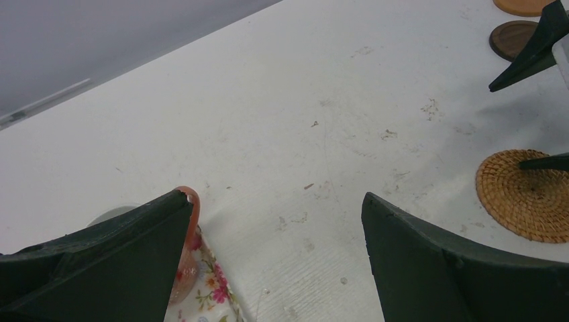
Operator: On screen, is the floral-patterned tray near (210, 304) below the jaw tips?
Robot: Yes.
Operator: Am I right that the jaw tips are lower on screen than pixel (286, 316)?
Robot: No.
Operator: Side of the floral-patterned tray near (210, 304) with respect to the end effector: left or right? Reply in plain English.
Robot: The floral-patterned tray near (210, 304) is positioned to the gripper's left.
